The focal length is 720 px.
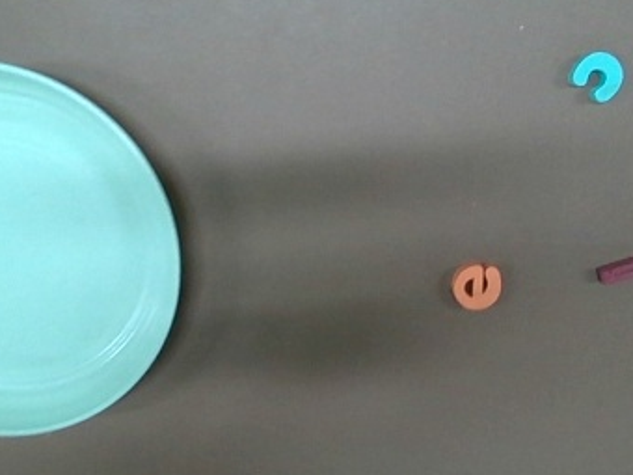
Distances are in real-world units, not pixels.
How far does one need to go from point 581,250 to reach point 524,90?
9.3cm

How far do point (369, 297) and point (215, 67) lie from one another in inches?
5.77

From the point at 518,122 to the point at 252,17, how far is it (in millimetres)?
146

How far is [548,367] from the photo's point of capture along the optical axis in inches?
16.11

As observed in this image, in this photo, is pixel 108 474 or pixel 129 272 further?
pixel 108 474

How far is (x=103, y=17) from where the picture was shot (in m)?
0.359

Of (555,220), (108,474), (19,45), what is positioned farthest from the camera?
(108,474)

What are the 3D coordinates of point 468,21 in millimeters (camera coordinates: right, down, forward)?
(76, -108, 364)

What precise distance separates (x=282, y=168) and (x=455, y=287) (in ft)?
0.370

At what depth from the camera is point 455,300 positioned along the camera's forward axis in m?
0.398

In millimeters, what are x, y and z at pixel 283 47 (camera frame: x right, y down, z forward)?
(-17, -95, 364)

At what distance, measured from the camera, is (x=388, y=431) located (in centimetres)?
41.6

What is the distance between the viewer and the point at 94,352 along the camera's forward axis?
0.393 metres

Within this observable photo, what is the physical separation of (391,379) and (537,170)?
0.139 m

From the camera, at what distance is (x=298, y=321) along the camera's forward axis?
39.9cm

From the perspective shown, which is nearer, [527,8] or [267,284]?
[527,8]

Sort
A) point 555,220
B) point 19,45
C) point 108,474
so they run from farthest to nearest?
point 108,474 → point 555,220 → point 19,45

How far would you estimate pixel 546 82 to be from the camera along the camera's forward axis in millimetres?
372

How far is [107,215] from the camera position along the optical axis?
14.87 inches

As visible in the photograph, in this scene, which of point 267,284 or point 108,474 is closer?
point 267,284

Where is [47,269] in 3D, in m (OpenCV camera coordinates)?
(-0.145, 0.017, 0.384)

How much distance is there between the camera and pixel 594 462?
1.390ft

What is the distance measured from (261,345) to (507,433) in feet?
0.497
